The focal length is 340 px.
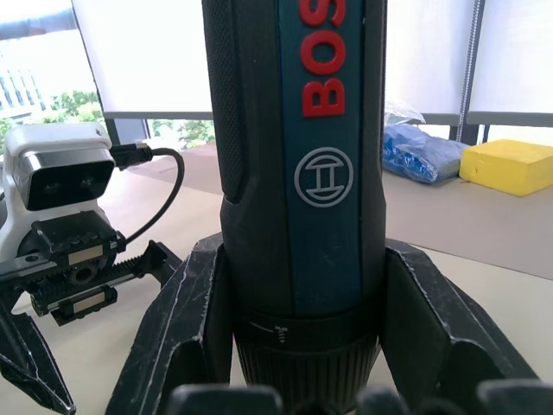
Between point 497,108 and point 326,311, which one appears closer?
point 326,311

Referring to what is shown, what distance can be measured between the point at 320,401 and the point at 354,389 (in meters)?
0.015

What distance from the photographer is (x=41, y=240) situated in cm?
18.4

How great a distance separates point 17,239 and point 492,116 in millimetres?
868

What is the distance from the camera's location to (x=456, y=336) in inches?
2.26

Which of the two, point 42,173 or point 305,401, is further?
point 42,173

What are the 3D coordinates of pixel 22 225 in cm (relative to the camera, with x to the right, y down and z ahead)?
(-14.5, 1.1, 19.0)

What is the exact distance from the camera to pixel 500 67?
0.728 metres

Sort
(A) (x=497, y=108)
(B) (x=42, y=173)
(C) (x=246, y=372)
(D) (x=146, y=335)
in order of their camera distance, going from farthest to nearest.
1. (A) (x=497, y=108)
2. (B) (x=42, y=173)
3. (C) (x=246, y=372)
4. (D) (x=146, y=335)

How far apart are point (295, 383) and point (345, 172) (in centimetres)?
5.0

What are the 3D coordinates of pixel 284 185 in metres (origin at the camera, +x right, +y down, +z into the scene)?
(0.001, -0.004, 0.064)

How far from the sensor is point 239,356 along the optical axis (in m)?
0.093

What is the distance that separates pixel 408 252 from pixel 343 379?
0.034 metres

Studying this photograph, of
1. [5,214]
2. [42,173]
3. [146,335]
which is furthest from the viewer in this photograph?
[5,214]

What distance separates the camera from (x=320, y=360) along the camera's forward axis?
2.98 inches

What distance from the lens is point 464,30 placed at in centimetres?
75.2

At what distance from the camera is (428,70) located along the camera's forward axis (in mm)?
809

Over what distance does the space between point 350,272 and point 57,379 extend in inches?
5.03

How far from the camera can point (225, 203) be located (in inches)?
2.87

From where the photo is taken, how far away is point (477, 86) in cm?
76.2

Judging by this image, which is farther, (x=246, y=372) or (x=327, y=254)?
(x=246, y=372)

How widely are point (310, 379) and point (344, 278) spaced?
0.026 meters

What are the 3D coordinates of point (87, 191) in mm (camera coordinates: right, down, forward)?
(-109, -8, 194)
